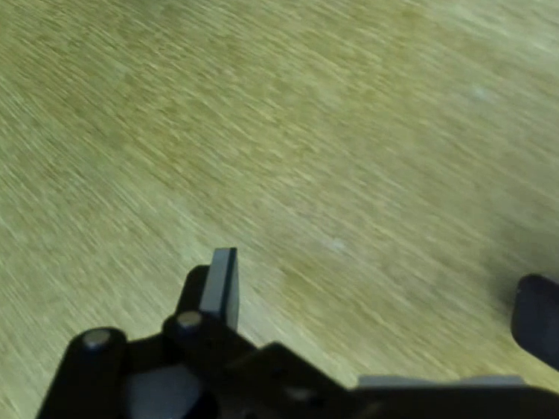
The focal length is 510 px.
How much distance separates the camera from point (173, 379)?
0.354 feet

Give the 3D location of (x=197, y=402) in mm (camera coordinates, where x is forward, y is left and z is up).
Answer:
(114, 18, -43)

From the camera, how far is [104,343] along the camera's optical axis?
10.5 cm

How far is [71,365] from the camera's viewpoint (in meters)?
0.098

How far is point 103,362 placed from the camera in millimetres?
100

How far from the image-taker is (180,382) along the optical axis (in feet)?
0.357

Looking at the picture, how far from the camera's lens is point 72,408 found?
8.7 cm

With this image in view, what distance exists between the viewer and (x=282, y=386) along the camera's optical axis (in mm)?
87

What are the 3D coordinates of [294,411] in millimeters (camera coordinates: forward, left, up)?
(82, -2, -32)

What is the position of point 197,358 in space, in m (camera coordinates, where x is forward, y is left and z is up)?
(0.101, 0.016, -0.030)

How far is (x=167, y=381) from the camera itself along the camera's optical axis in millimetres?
107

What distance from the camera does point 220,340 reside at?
10.7 cm
